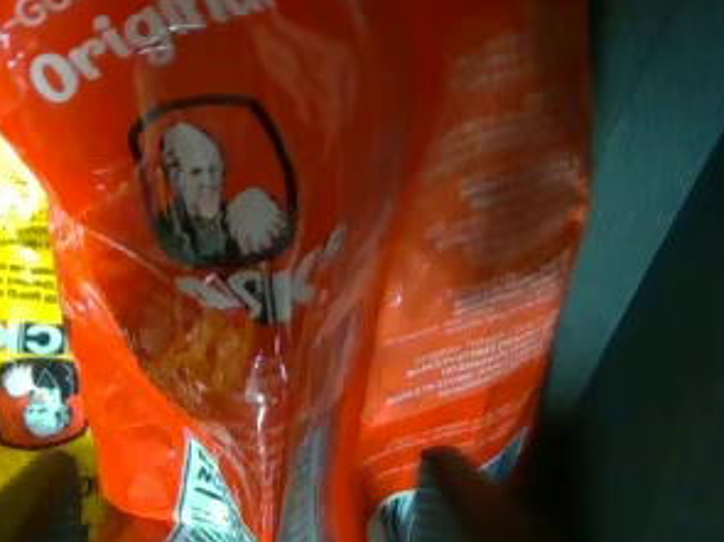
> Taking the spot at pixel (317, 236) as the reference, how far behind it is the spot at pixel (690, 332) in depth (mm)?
75mm.
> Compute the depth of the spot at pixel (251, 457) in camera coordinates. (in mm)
89mm.
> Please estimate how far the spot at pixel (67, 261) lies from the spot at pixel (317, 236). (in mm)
27mm.
